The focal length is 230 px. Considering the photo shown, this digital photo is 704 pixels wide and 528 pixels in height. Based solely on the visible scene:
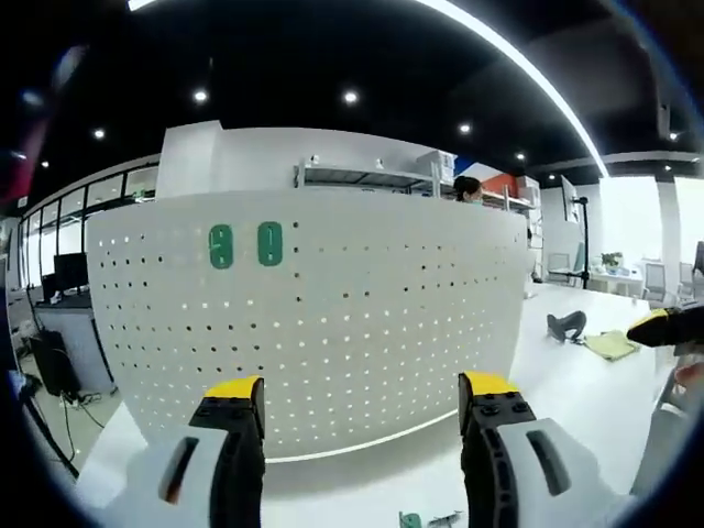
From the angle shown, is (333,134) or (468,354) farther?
(333,134)

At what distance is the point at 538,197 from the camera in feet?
11.67

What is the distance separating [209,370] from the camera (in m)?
0.21

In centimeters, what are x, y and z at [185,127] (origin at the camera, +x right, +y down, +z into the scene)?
(-198.3, -163.6, 173.1)

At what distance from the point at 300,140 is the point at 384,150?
1144 millimetres

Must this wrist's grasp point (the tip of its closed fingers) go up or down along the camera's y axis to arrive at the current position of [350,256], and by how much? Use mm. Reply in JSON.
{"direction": "up", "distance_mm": 64}

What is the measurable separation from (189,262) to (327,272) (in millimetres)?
150

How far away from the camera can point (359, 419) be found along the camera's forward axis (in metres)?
0.28

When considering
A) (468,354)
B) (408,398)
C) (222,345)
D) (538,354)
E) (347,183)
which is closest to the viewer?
(222,345)

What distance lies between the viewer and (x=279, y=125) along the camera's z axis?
2407mm

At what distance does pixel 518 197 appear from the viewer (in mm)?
3885

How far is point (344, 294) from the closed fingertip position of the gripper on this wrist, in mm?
134

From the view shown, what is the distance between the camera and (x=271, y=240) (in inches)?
8.73

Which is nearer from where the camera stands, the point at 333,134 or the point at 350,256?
the point at 350,256

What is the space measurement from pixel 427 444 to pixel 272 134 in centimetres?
305.3

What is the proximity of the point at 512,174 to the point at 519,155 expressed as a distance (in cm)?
71.4

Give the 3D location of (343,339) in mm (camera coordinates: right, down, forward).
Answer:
(-16, 80, 260)

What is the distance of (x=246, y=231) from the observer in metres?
0.21

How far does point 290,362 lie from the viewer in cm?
24.1

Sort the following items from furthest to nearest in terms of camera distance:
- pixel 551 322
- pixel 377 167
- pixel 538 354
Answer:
pixel 377 167 → pixel 551 322 → pixel 538 354

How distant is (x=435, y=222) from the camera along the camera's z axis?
0.28 m

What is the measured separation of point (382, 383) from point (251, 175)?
8.889 ft

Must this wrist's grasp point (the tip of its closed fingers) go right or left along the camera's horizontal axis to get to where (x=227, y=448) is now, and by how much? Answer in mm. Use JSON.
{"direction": "left", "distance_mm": 37}

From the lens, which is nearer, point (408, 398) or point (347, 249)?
point (347, 249)

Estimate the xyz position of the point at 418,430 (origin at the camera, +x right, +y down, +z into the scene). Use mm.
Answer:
(104, 276, 319)

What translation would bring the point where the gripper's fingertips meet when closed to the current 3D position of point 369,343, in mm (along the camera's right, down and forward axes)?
(16, 39, 147)

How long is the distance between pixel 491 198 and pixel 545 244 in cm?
214.1
